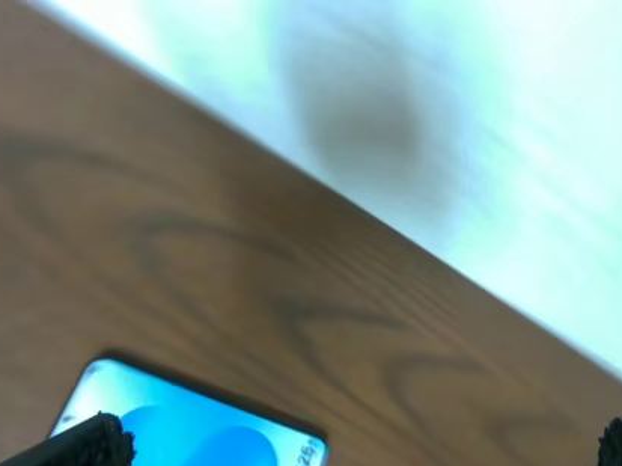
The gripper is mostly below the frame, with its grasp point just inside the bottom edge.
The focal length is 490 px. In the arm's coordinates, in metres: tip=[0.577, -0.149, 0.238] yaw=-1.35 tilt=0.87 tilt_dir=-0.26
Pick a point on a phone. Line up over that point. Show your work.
Phone: pixel (229, 462)
Spot straight below the gripper: (182, 424)
Error right in the image ≈ 0.030 m
Error up in the image ≈ -0.022 m
Image right, in the arm's axes = (cos(yaw), sin(yaw)) = (cos(-1.35), sin(-1.35)) = (0.219, -0.976)
Image up, in the arm's axes = (-sin(yaw), cos(yaw)) = (0.976, 0.219)
Move = error right · image right + error up · image up = 0.030 · (0.219, -0.976) + (-0.022) · (0.976, 0.219) = (-0.015, -0.034) m
Target = tip + move = (0.577, -0.149) + (-0.015, -0.034) = (0.562, -0.183) m
Distance to move = √((-0.015)² + (-0.034)²) = 0.037 m
Lined up to begin with (within 0.02 m)? 0.037 ≥ 0.02, so no
